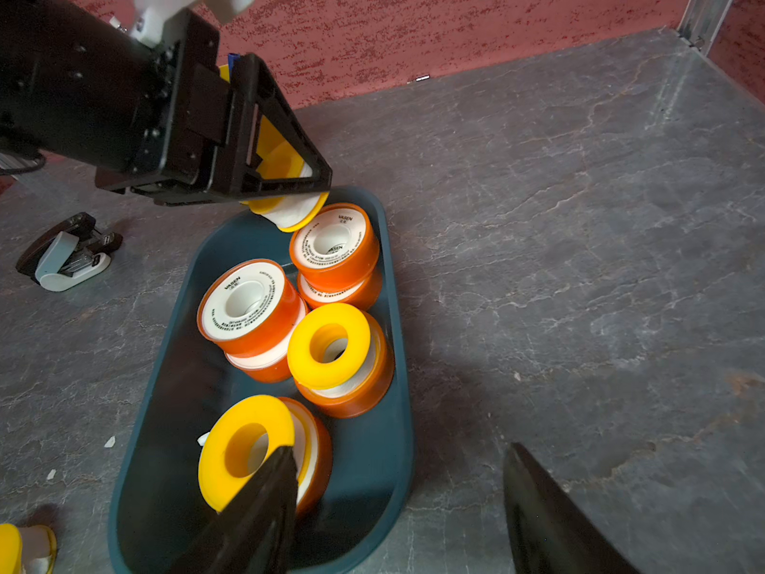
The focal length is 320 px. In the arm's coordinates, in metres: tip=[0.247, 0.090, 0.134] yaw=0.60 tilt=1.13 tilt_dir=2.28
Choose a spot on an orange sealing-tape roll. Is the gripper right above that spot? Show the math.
Orange sealing-tape roll: at (338, 264)
Going straight down, the gripper lands at: (442, 506)
Gap right in the image ≈ -0.061 m
Gap up in the image ≈ 0.140 m
Image right, in the arm's axes = (cos(yaw), sin(yaw)) = (cos(0.60), sin(0.60)) = (0.825, 0.565)
Image up, in the arm's axes = (-sin(yaw), cos(yaw)) = (-0.565, 0.825)
Move = gap right × image right + gap up × image up = -0.061 × (0.825, 0.565) + 0.140 × (-0.565, 0.825) = (-0.129, 0.081) m
Target = tip + move = (0.247, 0.090) + (-0.129, 0.081) = (0.118, 0.171) m
Length of the move = √((-0.129)² + 0.081²) = 0.152 m
Lined up (within 0.02 m)? 0.152 ≥ 0.02, so no
